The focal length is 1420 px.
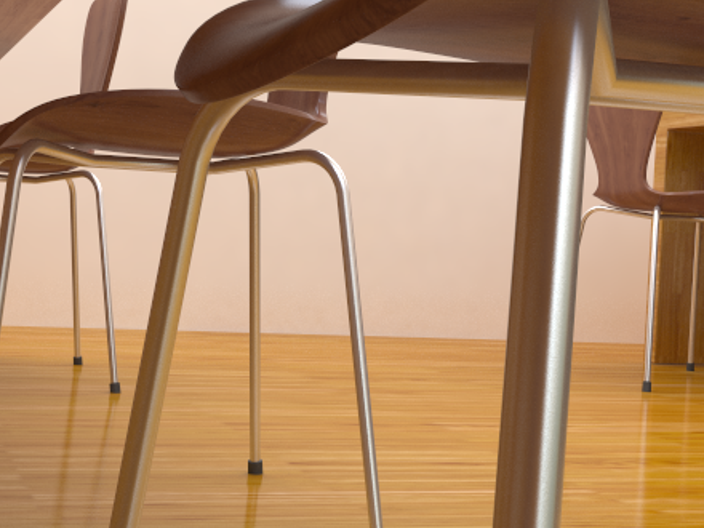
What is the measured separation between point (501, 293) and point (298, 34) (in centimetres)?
359

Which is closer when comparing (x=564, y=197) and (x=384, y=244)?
(x=564, y=197)

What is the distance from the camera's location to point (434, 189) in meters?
3.82

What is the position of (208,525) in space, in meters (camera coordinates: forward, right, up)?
(1.35, -0.14, -0.25)

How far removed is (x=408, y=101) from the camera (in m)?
3.78

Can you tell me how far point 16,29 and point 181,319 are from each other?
1579mm

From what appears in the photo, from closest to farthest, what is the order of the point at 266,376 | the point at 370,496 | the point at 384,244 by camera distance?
the point at 370,496 < the point at 266,376 < the point at 384,244

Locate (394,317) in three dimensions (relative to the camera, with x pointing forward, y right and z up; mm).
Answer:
(3799, 113, -143)

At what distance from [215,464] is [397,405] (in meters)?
0.70

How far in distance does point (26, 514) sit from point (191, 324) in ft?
7.45

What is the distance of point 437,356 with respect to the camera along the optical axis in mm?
3294

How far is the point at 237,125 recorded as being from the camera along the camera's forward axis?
1.23 meters

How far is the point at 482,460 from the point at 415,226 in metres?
2.01

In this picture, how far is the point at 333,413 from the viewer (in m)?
2.19

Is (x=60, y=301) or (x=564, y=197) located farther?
(x=60, y=301)

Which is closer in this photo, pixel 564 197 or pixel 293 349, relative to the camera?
pixel 564 197

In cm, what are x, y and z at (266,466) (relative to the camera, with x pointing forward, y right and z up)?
(169, -10, -24)

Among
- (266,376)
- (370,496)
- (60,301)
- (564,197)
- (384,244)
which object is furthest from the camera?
(384,244)

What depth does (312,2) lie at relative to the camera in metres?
0.57

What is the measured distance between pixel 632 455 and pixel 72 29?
6.74 ft

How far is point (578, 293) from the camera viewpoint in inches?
157

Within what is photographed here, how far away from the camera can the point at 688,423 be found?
2323 mm

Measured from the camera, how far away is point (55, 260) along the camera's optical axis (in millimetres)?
3492
